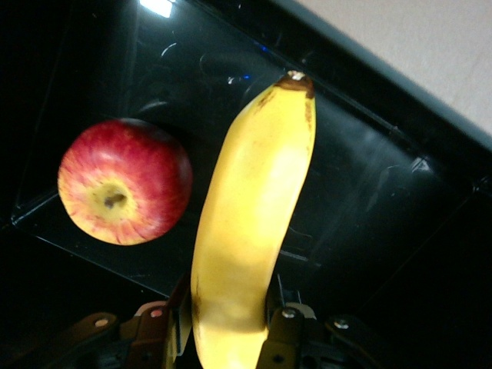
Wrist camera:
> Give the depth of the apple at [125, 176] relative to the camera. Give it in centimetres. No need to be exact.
15 cm
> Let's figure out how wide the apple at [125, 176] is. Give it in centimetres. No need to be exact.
7 cm
